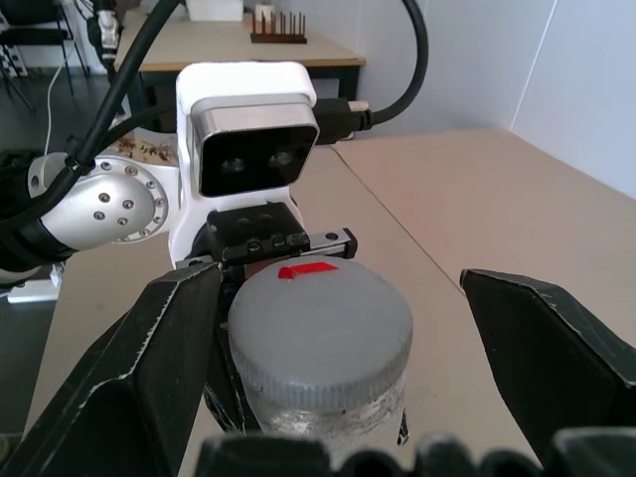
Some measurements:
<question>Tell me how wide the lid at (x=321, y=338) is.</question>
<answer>4.3 cm</answer>
